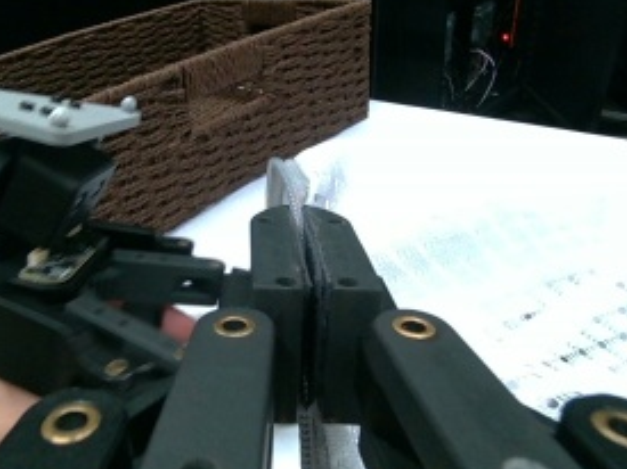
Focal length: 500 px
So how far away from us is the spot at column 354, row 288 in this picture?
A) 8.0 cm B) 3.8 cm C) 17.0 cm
A) 8.0 cm
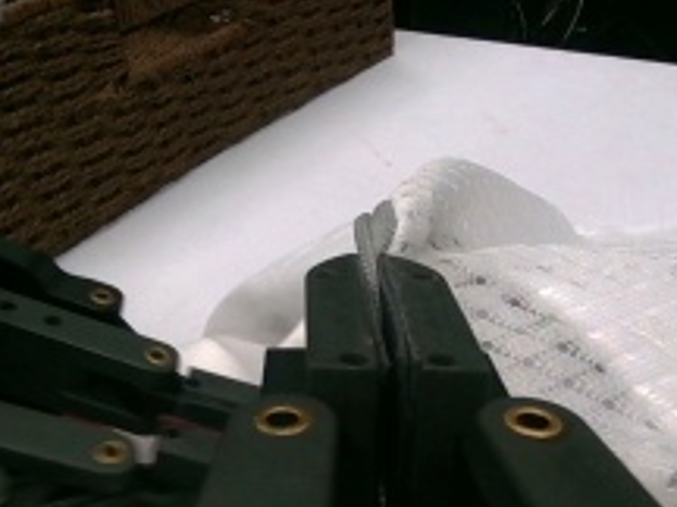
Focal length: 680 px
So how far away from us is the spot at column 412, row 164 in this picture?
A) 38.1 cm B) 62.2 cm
A) 38.1 cm
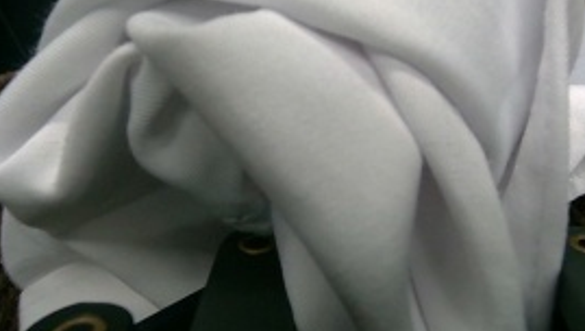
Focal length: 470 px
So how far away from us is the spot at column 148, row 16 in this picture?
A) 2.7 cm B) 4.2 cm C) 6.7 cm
C) 6.7 cm
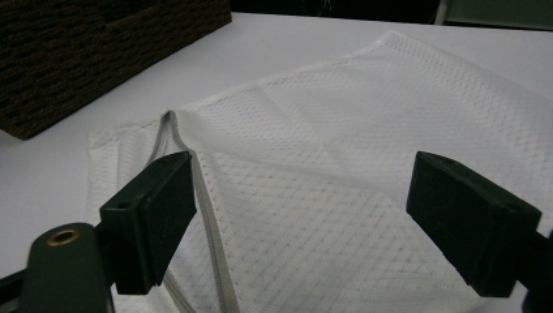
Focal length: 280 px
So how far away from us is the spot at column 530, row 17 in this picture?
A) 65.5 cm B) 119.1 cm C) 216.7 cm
B) 119.1 cm
